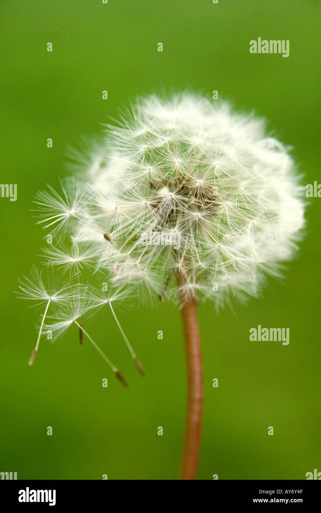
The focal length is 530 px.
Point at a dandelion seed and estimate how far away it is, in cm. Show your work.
Position in the image: (41, 296)
Edges: (30, 365), (41, 272)
Apparent size = √((41 - 30)² + (365 - 272)²) = 94 px
Actual size ≈ 1.5 cm
Depth = focal length · actual size / apparent size = 530 · 1.5 / 94 = 8.5 cm
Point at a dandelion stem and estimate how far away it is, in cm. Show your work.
Position in the image: (191, 391)
Edges: (191, 299), (191, 479)
Apparent size = 479 - 299 = 180 px
Actual size ≈ 2.6 cm
Depth = focal length · actual size / apparent size = 530 · 2.6 / 180 = 7.7 cm
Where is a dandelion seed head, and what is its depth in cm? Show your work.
Position in the image: (185, 200)
Edges: (38, 205), (302, 200)
Apparent size = √((302 - 38)² + (205 - 200)²) = 264 px
Actual size ≈ 4.0 cm
Depth = focal length · actual size / apparent size = 530 · 4.0 / 264 = 8.0 cm
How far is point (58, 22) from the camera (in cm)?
10.9
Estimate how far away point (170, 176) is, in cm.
7.6
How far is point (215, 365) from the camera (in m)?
0.114
